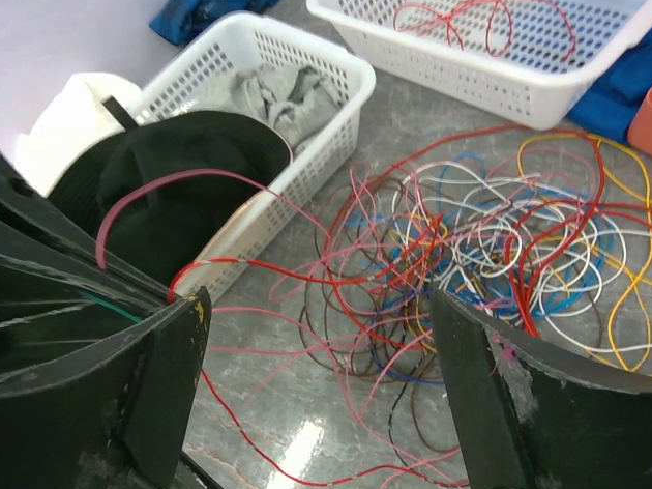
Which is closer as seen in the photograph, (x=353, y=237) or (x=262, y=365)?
(x=262, y=365)

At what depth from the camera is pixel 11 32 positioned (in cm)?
56.6

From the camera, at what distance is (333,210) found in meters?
0.47

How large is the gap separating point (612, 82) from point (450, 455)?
399mm

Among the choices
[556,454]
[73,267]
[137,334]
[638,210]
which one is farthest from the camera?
[638,210]

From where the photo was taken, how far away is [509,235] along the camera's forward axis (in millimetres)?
378

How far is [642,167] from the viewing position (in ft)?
1.25

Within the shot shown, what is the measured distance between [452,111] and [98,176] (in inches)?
16.55

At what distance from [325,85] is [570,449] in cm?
43.3

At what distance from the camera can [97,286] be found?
0.15 m

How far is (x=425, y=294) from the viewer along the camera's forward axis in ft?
1.26

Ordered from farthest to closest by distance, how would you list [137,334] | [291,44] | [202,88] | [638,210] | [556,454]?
[202,88] > [291,44] > [638,210] > [137,334] > [556,454]

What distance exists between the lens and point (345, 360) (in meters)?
0.39

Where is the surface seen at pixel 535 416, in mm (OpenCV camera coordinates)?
(40, 33, 77)

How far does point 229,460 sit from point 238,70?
0.44 metres

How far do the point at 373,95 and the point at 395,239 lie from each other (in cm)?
21.1

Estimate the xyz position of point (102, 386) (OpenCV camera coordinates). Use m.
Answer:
(-0.043, 0.028, 0.078)

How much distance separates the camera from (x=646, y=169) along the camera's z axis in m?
0.38

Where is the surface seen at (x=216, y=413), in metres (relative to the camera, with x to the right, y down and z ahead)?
(-0.110, 0.170, 0.405)

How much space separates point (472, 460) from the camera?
0.11m

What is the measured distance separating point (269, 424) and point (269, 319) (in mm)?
103

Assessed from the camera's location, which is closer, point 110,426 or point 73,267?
point 110,426

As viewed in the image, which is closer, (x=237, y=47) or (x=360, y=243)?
(x=360, y=243)
